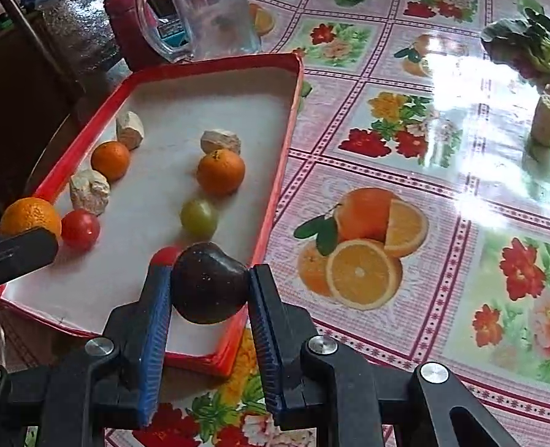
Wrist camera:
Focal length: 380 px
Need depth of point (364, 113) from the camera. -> 12.5 inches
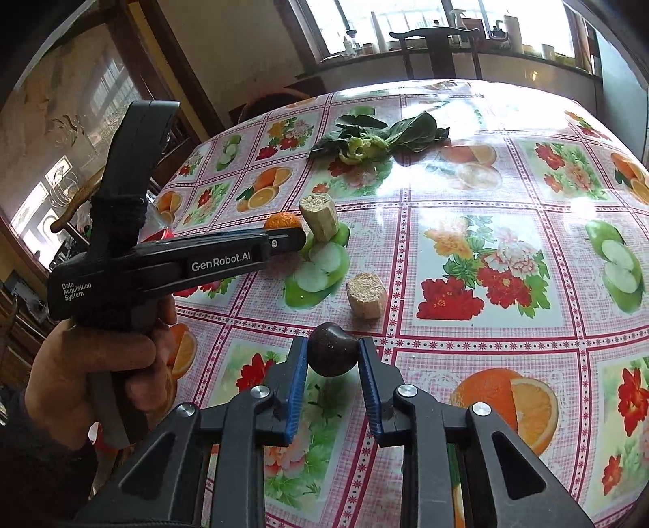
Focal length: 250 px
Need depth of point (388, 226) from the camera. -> 7.6 inches
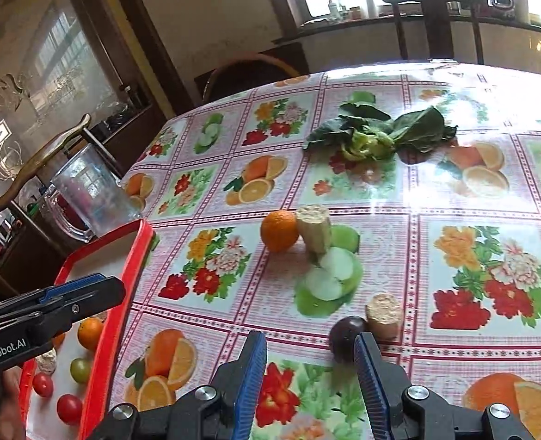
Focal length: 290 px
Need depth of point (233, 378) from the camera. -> 3.3 inches
